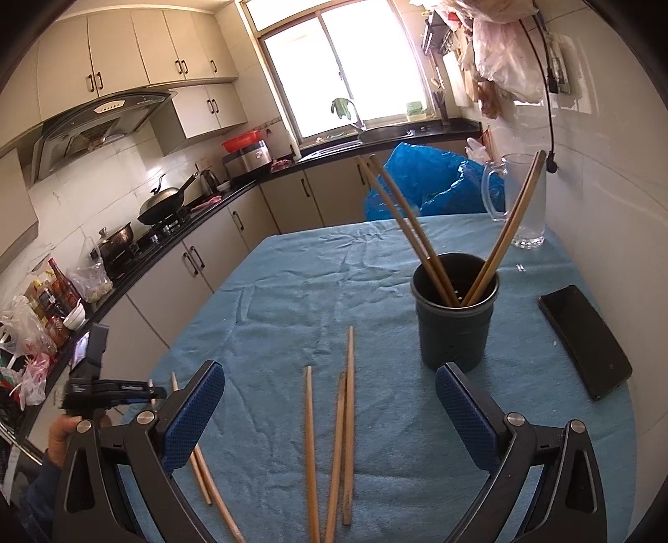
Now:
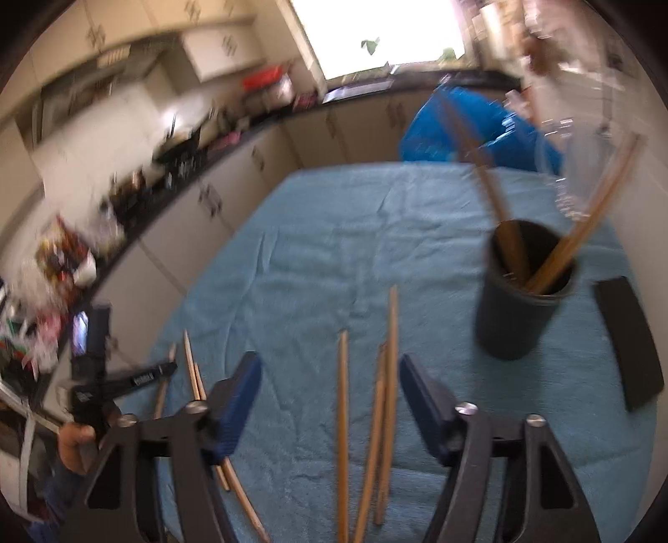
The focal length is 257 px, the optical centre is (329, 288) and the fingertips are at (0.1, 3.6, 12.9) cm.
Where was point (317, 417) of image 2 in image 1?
[288, 436]
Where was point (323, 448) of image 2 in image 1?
[294, 461]
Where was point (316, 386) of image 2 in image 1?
[286, 411]
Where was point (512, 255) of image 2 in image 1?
[440, 283]
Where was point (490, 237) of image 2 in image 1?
[418, 271]
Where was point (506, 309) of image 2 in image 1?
[442, 331]
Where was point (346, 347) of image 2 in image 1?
[311, 378]
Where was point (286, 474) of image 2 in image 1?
[262, 486]
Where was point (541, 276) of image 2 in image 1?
[469, 296]
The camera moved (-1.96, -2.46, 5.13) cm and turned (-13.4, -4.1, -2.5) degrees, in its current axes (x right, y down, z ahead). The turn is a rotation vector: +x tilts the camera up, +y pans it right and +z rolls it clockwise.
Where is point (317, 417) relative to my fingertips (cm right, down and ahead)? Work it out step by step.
Same point in image 1: (288, 436)
Lens distortion: too large to triangulate
Depth by eye ≈ 21.7 cm
Right of the camera ≈ -1.0 cm
Down from the camera ≈ 11.9 cm
From the fingertips = (right, down, depth) - fingertips = (-1.0, 11.9, 21.7) - (0.1, 3.6, 12.9) = (-1.1, 8.3, 8.8) cm
Between the fingers? no
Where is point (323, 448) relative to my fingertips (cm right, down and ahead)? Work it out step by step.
Same point in image 1: (294, 461)
Lens distortion: too large to triangulate
Depth by eye ≈ 19.5 cm
Right of the camera ≈ -0.5 cm
Down from the camera ≈ 14.1 cm
From the fingertips = (right, down, depth) - fingertips = (-0.5, 14.1, 19.5) - (0.1, 3.6, 12.9) = (-0.6, 10.5, 6.6) cm
Between the fingers? no
